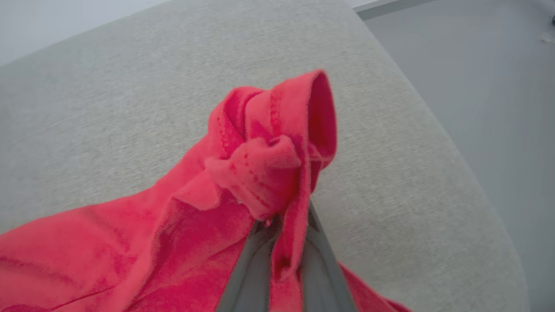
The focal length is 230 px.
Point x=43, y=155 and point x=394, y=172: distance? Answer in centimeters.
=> 33.5 centimeters
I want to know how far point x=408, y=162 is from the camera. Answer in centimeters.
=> 19.1 centimeters
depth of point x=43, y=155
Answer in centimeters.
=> 23.0 centimeters
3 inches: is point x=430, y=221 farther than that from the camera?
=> yes
